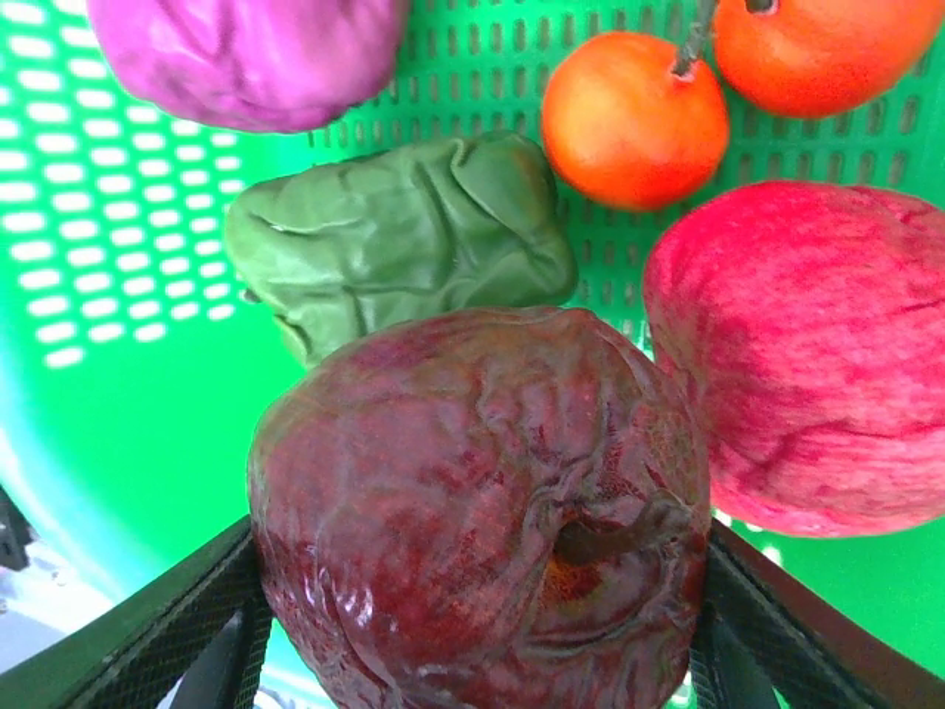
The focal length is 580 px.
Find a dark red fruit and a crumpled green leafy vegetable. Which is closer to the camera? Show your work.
Dark red fruit: pixel (473, 488), depth ≈ 7.3 cm
Crumpled green leafy vegetable: pixel (399, 238), depth ≈ 12.6 cm
Compare the depths: 7.3 < 12.6
Closer to the camera: dark red fruit
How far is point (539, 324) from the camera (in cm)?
9.3
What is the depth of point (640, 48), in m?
0.122
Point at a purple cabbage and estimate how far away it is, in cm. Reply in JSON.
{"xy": [251, 50], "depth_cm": 12.1}
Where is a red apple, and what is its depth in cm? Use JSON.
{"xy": [811, 355], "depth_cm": 9.5}
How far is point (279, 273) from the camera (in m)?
0.134
